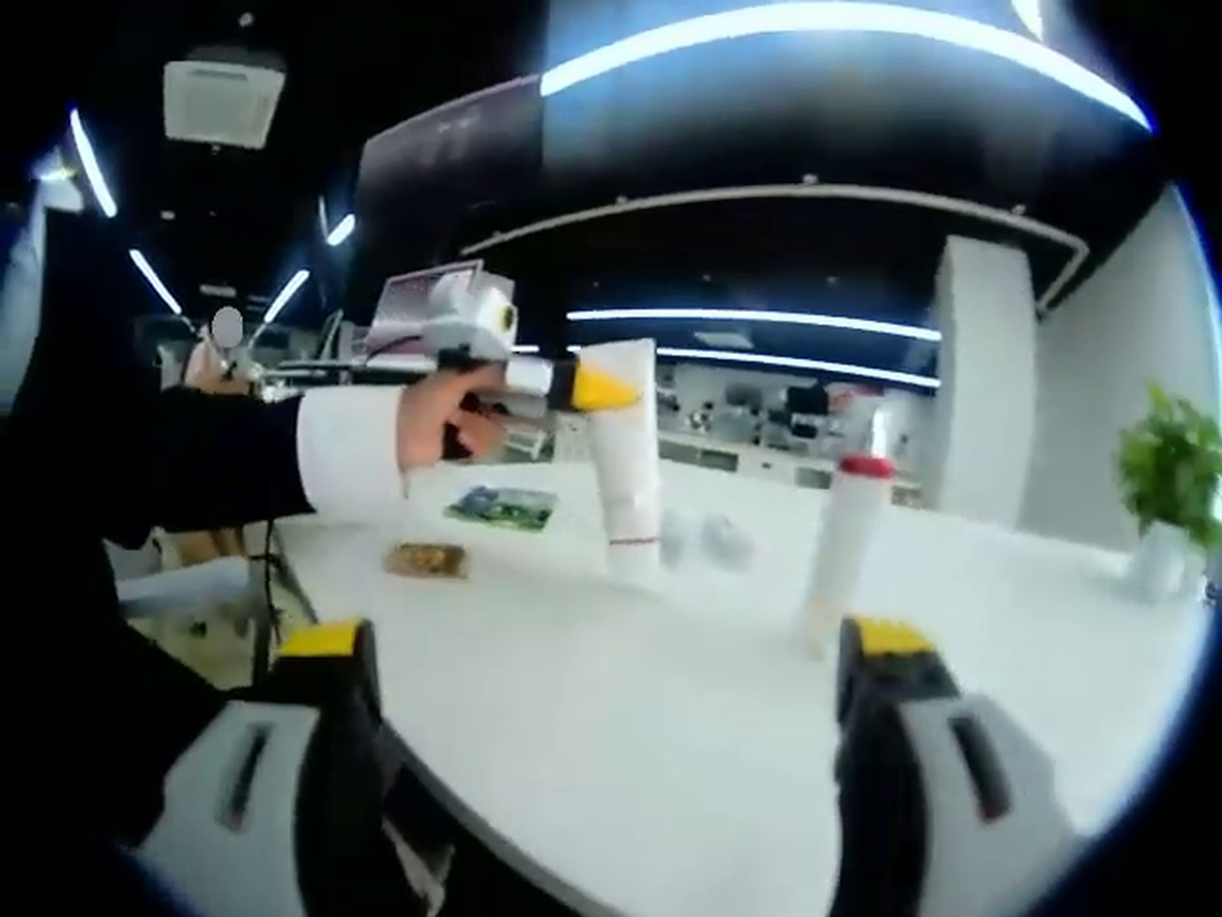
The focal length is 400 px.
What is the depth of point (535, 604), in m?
0.26
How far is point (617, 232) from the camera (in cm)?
368.3
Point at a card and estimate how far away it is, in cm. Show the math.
Location: (506, 507)
Edges: (454, 502), (551, 513)
Size in pixels = sqrt((551 - 454)^2 + (513 - 502)^2) = 98 px
True size: about 12.4 cm
Depth = focal length * true size / size in pixels = 400 * 12.4 / 98 = 50.6 cm
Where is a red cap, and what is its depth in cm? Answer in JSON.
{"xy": [867, 467], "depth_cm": 19.5}
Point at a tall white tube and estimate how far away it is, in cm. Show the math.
Location: (621, 434)
Edges: (617, 343), (628, 580)
Size in pixels = sqrt((628 - 617)^2 + (580 - 343)^2) = 237 px
True size: about 18.7 cm
Depth = focal length * true size / size in pixels = 400 * 18.7 / 237 = 31.6 cm
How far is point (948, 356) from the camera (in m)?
2.22
